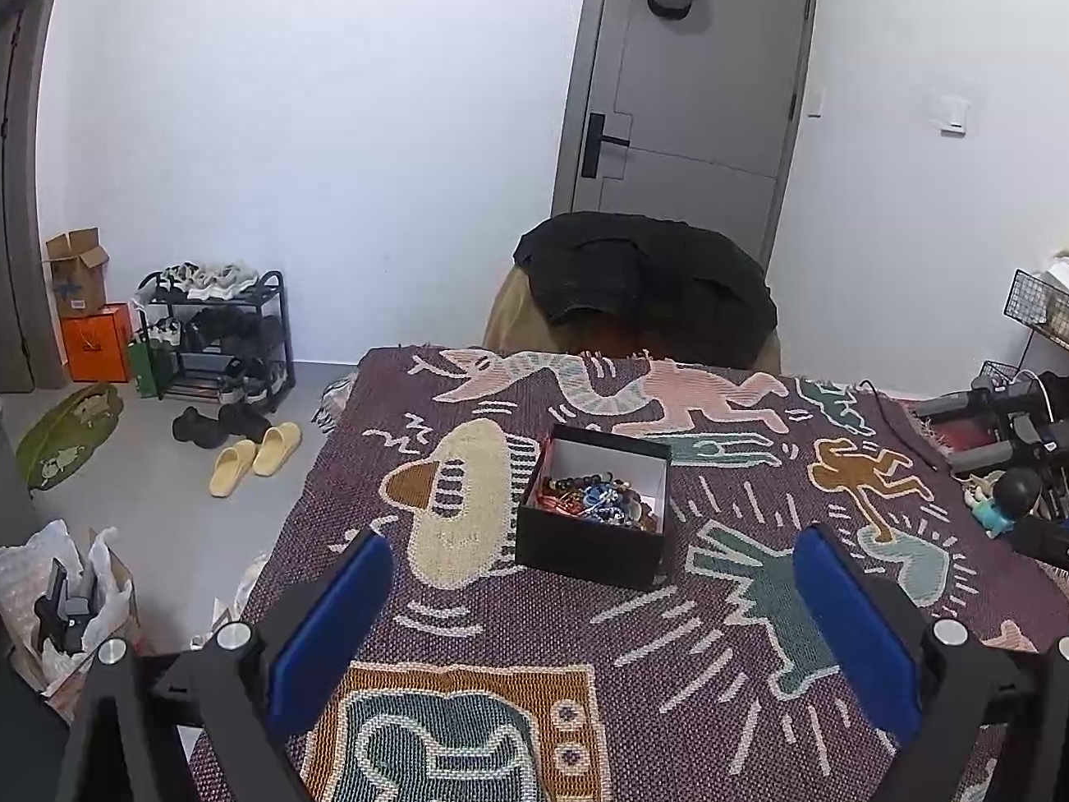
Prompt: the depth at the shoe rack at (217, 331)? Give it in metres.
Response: 1.509 m.

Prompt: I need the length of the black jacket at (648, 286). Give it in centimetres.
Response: Best guess, 47.9 cm.

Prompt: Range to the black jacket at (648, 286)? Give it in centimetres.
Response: About 85.6 cm from the camera.

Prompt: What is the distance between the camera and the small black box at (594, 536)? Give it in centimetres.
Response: About 33.5 cm.

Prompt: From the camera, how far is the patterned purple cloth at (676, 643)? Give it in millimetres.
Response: That's 312 mm.

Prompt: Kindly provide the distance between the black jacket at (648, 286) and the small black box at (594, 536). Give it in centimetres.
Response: roughly 59.6 cm

